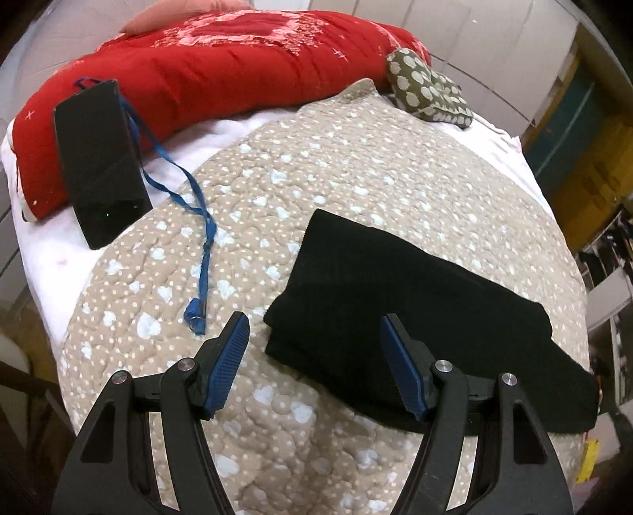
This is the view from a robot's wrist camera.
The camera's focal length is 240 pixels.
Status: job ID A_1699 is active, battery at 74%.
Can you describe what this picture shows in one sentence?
A black two-fingered gripper reaches over a bed with a beige patterned cover, on which lie a folded black cloth, a dark flat object with a blue strap, a bunched red quilt and a small dotted cushion.
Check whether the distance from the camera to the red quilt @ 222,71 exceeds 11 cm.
yes
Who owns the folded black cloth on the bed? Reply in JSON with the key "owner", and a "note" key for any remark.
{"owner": null, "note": "The photo can't show who owns the black cloth."}
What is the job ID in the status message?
A_1699
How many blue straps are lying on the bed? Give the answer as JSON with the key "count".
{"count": 1}
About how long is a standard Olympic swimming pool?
A standard Olympic swimming pool is 50 metres long.
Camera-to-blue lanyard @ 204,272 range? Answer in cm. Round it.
around 16 cm
